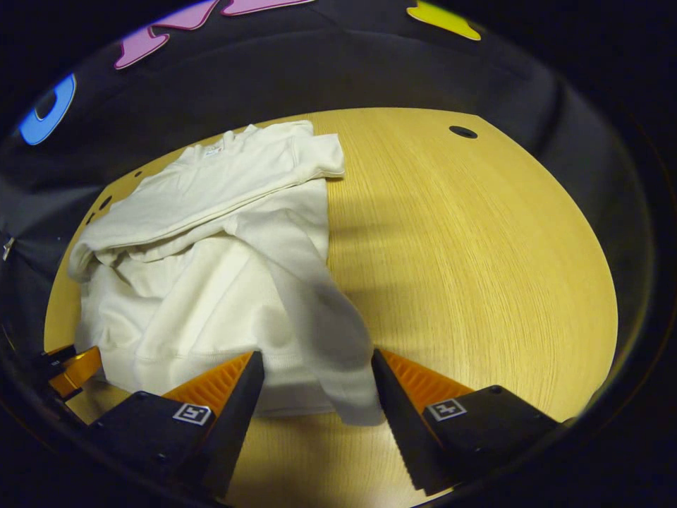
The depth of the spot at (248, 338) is 0.145 m.
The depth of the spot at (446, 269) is 0.182 m.
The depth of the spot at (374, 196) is 0.239 m.
